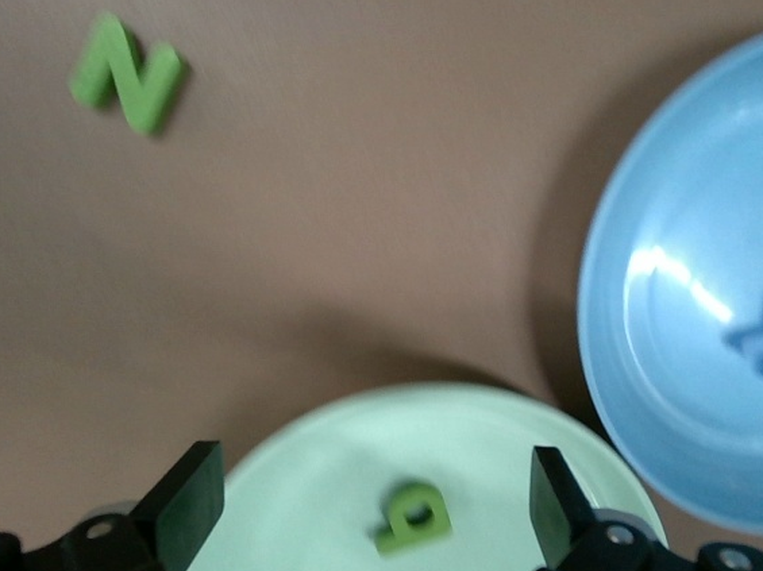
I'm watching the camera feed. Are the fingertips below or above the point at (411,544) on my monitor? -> above
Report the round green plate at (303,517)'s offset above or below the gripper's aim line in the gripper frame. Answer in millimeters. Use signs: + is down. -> 40
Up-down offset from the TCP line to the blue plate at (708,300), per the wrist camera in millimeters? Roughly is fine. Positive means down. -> -47
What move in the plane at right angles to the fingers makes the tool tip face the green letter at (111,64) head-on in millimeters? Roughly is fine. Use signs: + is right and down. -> (-93, -133)
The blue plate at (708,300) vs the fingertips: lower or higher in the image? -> higher
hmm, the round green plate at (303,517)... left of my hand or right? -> left
